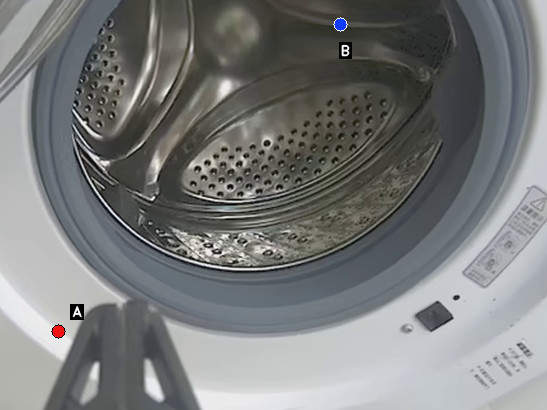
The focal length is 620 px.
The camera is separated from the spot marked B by eighty-two centimetres.
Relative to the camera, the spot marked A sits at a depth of fifty-one centimetres.
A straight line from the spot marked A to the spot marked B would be fifty-one centimetres long.
